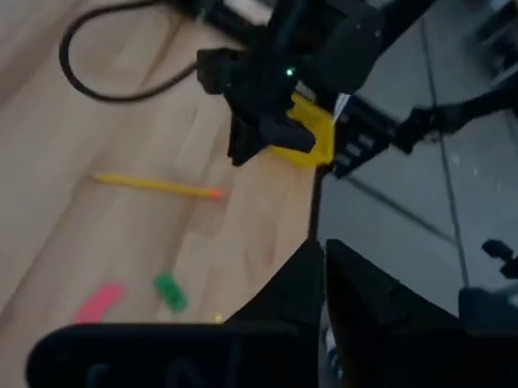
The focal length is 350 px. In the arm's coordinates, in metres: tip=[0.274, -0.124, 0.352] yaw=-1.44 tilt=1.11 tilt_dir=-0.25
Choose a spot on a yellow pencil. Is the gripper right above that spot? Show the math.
Yellow pencil: pixel (108, 178)
Going straight down, the gripper lands: below the picture
Gap right in the picture ≈ -0.055 m
Gap up in the picture ≈ 0.232 m
Picture right, in the arm's axes = (cos(yaw), sin(yaw)) = (cos(-1.44), sin(-1.44)) = (0.130, -0.991)
Picture up, in the arm's axes = (-sin(yaw), cos(yaw)) = (0.991, 0.130)
Move = gap right × picture right + gap up × picture up = -0.055 × (0.130, -0.991) + 0.232 × (0.991, 0.130) = (0.223, 0.085) m
Goal = tip + move = (0.274, -0.124) + (0.223, 0.085) = (0.497, -0.039) m
Distance to move = √(0.223² + 0.085²) = 0.239 m
Lined up (within 0.02 m)? 0.239 ≥ 0.02, so no
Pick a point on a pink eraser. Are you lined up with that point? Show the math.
Pink eraser: pixel (108, 294)
Going straight down, the gripper lands: below the picture
Gap right in the picture ≈ -0.011 m
Gap up in the picture ≈ 0.091 m
Picture right, in the arm's axes = (cos(yaw), sin(yaw)) = (cos(-1.44), sin(-1.44)) = (0.130, -0.991)
Picture up, in the arm's axes = (-sin(yaw), cos(yaw)) = (0.991, 0.130)
Move = gap right × picture right + gap up × picture up = -0.011 × (0.130, -0.991) + 0.091 × (0.991, 0.130) = (0.089, 0.023) m
Goal = tip + move = (0.274, -0.124) + (0.089, 0.023) = (0.363, -0.101) m
Distance to move = √(0.089² + 0.023²) = 0.092 m
Lined up (within 0.02 m)? 0.092 ≥ 0.02, so no
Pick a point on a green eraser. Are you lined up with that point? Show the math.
Green eraser: pixel (173, 295)
Going straight down, the gripper lands: below the picture
Gap right in the picture ≈ 0.058 m
Gap up in the picture ≈ 0.104 m
Picture right, in the arm's axes = (cos(yaw), sin(yaw)) = (cos(-1.44), sin(-1.44)) = (0.130, -0.991)
Picture up, in the arm's axes = (-sin(yaw), cos(yaw)) = (0.991, 0.130)
Move = gap right × picture right + gap up × picture up = 0.058 × (0.130, -0.991) + 0.104 × (0.991, 0.130) = (0.111, -0.044) m
Goal = tip + move = (0.274, -0.124) + (0.111, -0.044) = (0.385, -0.168) m
Distance to move = √(0.111² + (-0.044)²) = 0.119 m
Lined up (within 0.02 m)? 0.119 ≥ 0.02, so no
